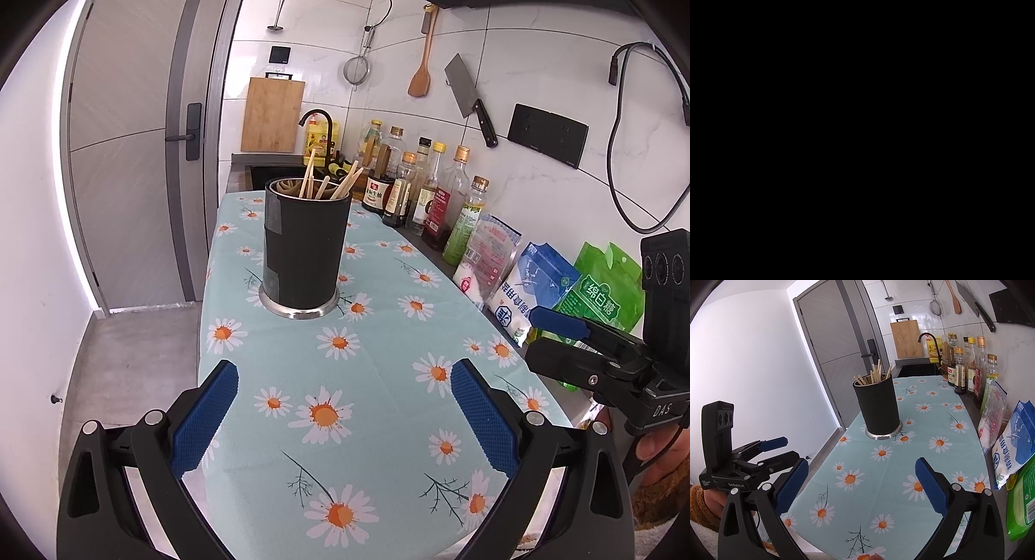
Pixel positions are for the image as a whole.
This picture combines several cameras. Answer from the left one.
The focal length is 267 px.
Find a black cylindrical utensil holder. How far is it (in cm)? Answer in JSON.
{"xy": [305, 248], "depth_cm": 30.6}
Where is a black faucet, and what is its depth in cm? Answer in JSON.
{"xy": [329, 136], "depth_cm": 102.4}
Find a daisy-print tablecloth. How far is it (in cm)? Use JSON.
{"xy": [379, 388], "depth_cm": 28.8}
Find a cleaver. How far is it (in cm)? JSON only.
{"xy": [470, 99], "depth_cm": 46.5}
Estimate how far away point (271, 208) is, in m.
0.29
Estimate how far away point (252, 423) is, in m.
0.23
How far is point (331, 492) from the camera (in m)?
0.18
